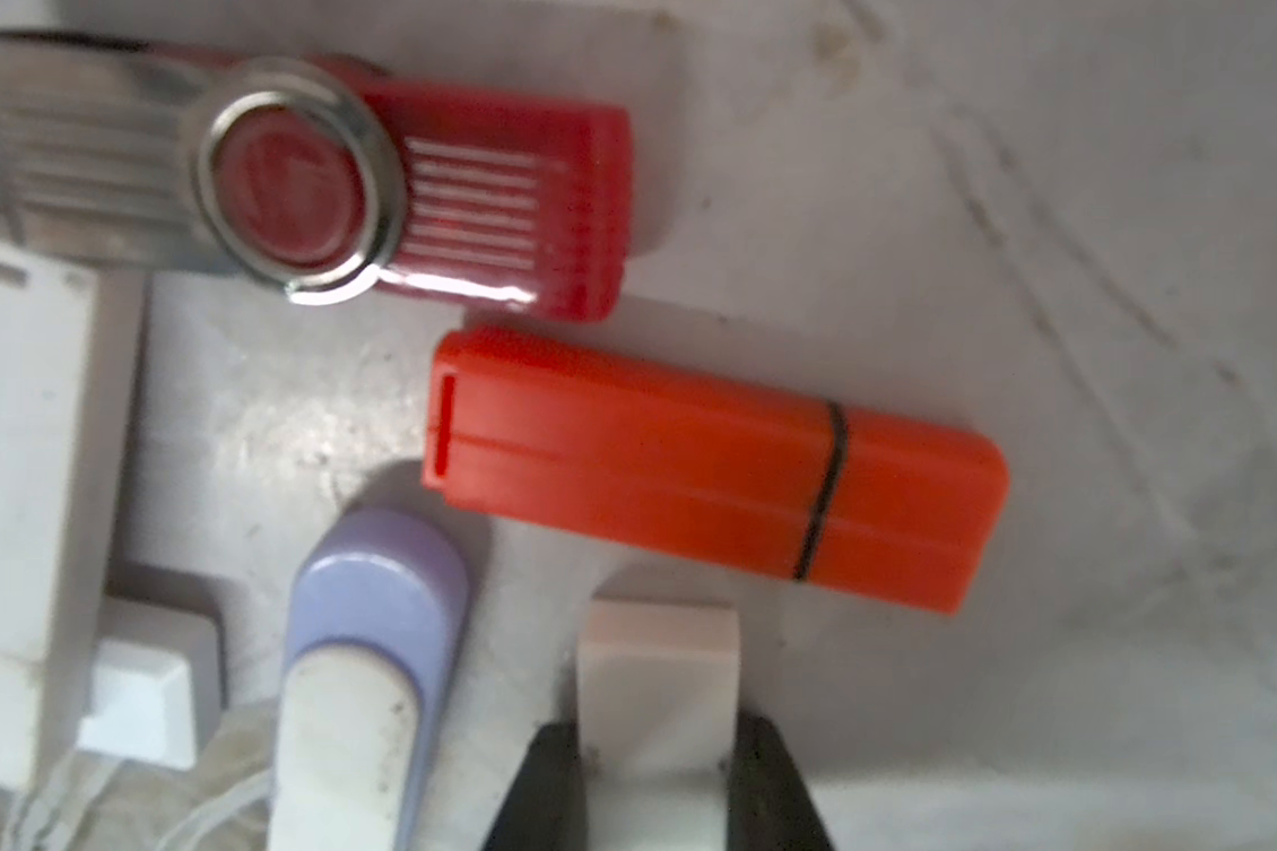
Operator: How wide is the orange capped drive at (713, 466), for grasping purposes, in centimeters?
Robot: Approximately 1.7cm.
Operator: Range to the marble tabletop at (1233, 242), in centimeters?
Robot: It's roughly 6.9cm from the lens.
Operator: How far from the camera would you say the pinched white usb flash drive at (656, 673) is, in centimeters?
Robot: It's 8.4cm away.
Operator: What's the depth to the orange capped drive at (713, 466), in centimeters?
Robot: About 7.2cm.
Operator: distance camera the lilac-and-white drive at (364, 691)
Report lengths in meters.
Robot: 0.083m, roughly.
